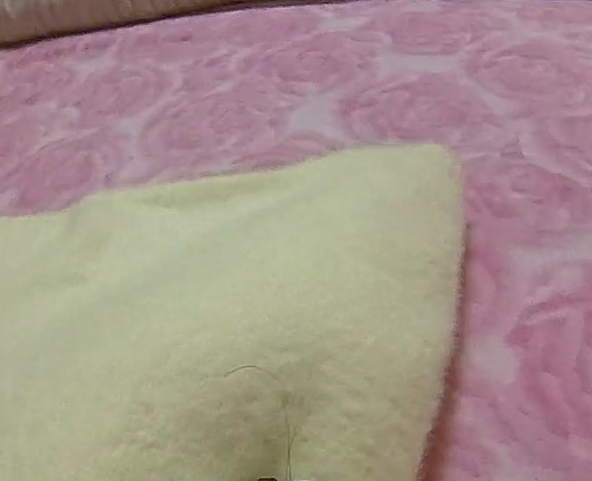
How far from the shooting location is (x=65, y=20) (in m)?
0.757

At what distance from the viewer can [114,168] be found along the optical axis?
0.438 meters

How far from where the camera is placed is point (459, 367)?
228 millimetres

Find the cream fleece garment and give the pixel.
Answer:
(141,333)

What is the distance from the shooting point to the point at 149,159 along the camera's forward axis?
0.438 m

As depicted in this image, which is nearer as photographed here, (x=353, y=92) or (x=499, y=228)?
(x=499, y=228)

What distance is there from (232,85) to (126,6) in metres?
0.306

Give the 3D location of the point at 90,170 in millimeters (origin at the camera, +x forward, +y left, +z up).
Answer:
(442, 143, 52)

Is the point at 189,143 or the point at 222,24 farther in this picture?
the point at 222,24

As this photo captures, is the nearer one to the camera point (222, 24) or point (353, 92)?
point (353, 92)

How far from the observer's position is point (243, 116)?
1.526 ft

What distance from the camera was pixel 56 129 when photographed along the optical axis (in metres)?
0.521

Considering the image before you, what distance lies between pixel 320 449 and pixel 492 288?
13.8 centimetres

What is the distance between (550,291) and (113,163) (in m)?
0.306

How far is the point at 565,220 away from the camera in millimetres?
298

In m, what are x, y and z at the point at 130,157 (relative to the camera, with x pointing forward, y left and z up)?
(0.447, 0.115, 0.060)

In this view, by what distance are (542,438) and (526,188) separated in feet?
0.542

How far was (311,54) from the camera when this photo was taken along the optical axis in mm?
547
